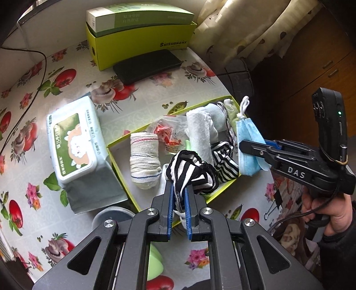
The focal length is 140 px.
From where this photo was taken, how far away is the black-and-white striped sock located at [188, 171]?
11.9 cm
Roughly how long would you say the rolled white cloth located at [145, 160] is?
8.2 cm
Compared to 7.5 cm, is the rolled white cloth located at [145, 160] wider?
No
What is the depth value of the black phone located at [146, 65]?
27.6 cm
